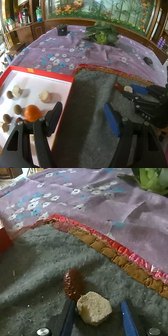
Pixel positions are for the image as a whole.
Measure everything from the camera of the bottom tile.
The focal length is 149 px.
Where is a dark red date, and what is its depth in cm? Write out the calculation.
Location: (73, 283)
Edge pixels: (63, 285), (83, 284)
Apparent size = √((83 − 63)² + (285 − 284)²) = 20 px
True size ≈ 1.8 cm
Depth = focal length × true size ÷ apparent size = 149 × 1.8 ÷ 20 = 13.4 cm
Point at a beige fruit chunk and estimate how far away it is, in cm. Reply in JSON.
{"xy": [94, 308], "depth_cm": 11.4}
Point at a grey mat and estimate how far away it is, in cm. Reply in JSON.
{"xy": [21, 311], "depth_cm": 12.6}
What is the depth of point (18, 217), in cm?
23.8
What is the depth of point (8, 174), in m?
2.796
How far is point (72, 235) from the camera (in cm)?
18.0
